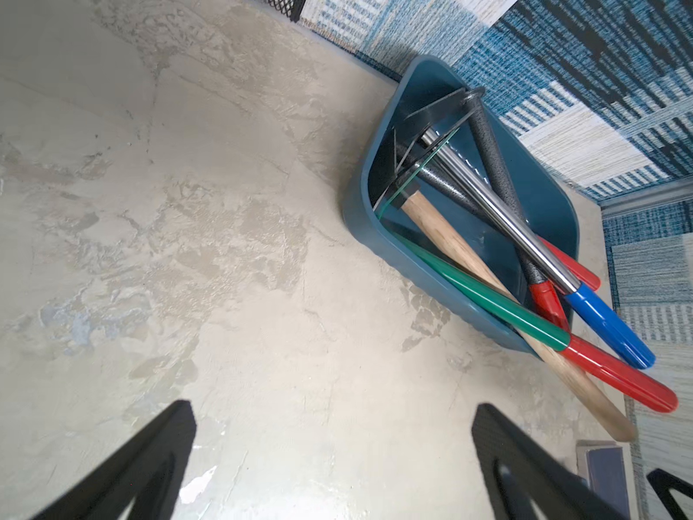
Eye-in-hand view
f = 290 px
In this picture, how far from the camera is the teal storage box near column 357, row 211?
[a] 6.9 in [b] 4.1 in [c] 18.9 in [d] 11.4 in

[d] 11.4 in

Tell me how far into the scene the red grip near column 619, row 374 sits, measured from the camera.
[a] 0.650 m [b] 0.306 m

[b] 0.306 m

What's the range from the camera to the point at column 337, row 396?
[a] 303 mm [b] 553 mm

[a] 303 mm

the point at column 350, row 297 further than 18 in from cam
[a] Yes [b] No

[b] No

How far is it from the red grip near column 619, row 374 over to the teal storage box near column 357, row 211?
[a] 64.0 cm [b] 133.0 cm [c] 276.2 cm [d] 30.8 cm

[d] 30.8 cm

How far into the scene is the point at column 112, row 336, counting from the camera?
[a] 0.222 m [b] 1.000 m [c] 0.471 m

[a] 0.222 m

